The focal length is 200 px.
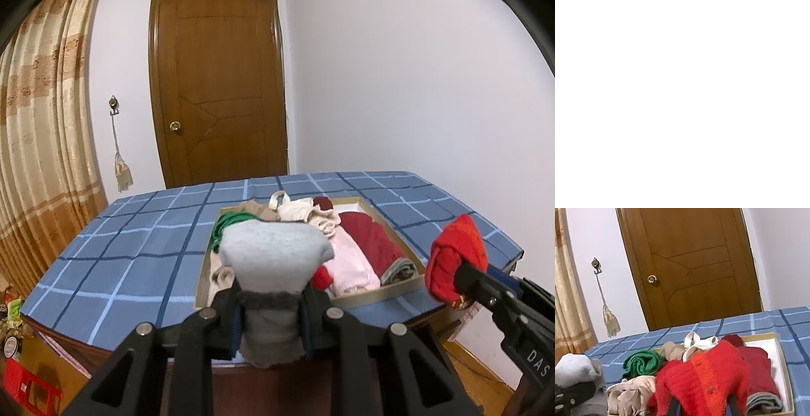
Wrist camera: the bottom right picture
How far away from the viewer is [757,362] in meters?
0.286

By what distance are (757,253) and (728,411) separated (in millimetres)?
1569

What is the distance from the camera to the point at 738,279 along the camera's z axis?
150.9 centimetres

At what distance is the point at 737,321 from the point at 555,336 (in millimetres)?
1408

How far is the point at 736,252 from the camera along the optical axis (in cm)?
146.7

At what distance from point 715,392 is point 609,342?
33.45 inches

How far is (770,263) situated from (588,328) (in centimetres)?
144.0

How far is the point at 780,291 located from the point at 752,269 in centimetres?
30.5

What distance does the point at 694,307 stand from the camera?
1.531 metres

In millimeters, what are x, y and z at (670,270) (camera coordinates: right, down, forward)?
(-89, -308, 1470)

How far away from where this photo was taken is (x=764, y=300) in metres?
1.543

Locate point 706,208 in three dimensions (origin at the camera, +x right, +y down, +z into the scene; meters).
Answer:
(0.163, -0.794, 1.390)

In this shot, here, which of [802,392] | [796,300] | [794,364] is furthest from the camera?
[796,300]

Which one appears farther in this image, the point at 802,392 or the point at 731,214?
the point at 731,214

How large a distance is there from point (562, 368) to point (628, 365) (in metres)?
0.194

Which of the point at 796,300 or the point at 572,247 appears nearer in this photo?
the point at 796,300

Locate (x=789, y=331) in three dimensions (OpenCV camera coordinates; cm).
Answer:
(27.4, 4.1, 46.5)

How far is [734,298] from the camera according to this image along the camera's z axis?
1.535 meters

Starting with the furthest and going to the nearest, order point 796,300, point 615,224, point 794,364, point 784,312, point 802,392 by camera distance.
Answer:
point 615,224, point 796,300, point 784,312, point 794,364, point 802,392

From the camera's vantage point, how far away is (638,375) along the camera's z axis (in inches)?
13.70

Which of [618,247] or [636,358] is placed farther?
[618,247]

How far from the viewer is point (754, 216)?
1.346 meters

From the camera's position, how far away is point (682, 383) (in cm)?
10.8
